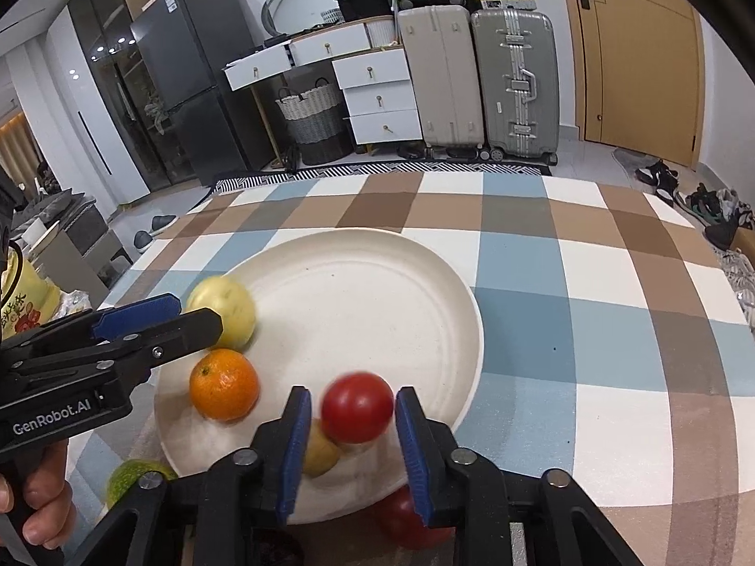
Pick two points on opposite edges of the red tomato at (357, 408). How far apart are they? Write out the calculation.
Actual size ≈ 3.2 cm
Endpoints: (357, 372), (357, 443)
Apparent size = 443 - 372 = 71 px
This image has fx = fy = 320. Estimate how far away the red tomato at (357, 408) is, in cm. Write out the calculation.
Depth = focal length * actual size / apparent size = 320 * 3.2 / 71 = 14.4 cm
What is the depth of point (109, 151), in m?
2.286
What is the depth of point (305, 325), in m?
0.233
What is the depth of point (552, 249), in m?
0.228
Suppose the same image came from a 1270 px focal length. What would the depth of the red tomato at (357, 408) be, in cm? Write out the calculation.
Depth = focal length * actual size / apparent size = 1270 * 3.2 / 71 = 57.2 cm
